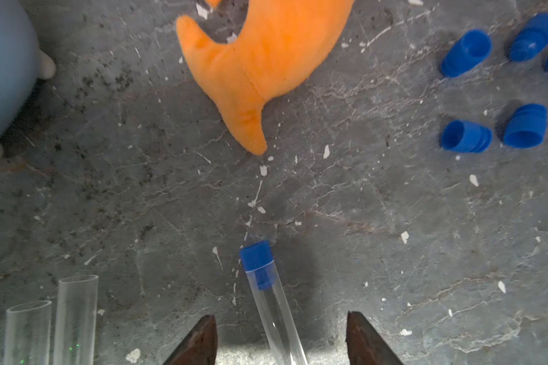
Question: Should the hand be moved left or right to match up with the test tube located at (257,254)? Return JSON.
Answer: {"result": "left"}

Question: Work out how far left or right the blue stopper located at (472,49) is from the claw. (in metres) Return JSON. Count right as positive.
Answer: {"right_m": 0.100}

Question: In this wrist-cam shot, should you move up or down to point straight at the test tube located at (257,254)? Return JSON.
Answer: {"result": "up"}

